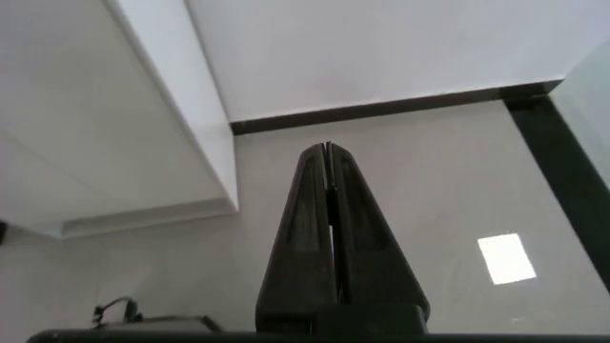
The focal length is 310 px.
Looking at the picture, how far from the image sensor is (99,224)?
0.869 meters

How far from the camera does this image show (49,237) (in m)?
0.882

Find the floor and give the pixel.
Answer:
[448,163]
